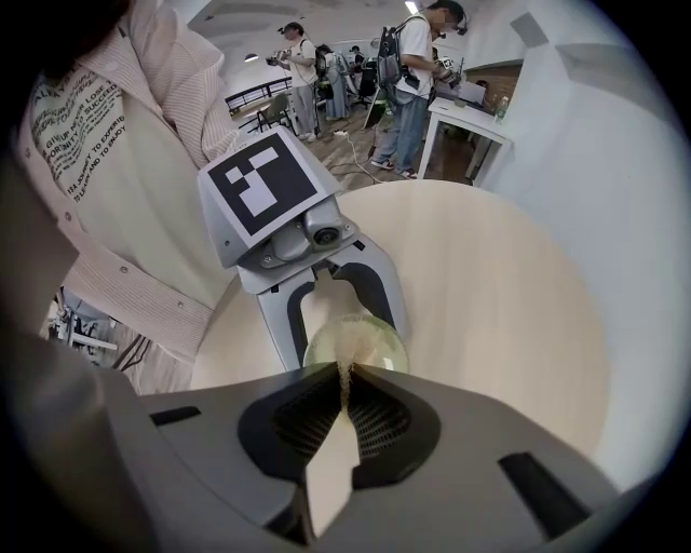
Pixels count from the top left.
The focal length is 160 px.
the scrubber @ column 346, row 380 z distance from camera:
9.9 cm
estimated depth of the surface at column 236, row 212:
7.6 cm
the surface at column 337, row 131 distance to camera:
217.1 cm
the surface at column 371, row 383 camera distance:
7.8 cm
